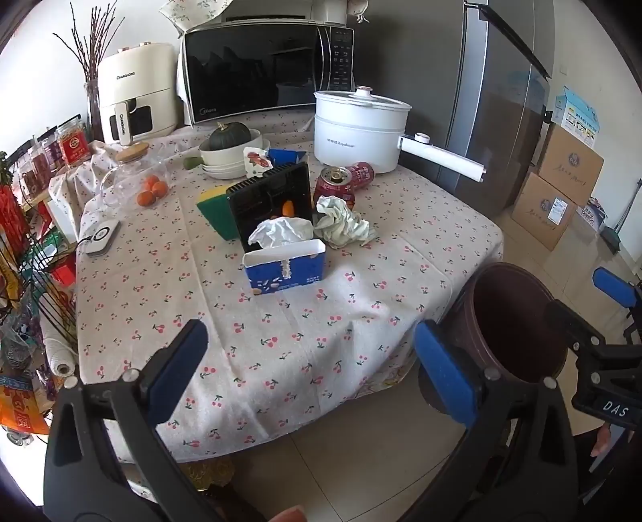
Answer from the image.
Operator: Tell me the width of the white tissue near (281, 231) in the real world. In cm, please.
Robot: 3.2 cm
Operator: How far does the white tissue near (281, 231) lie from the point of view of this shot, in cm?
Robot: 27.3 cm
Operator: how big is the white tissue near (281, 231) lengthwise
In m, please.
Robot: 0.079 m
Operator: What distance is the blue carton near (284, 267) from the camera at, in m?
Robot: 0.279 m
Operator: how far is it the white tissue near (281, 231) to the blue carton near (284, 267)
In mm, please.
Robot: 41 mm
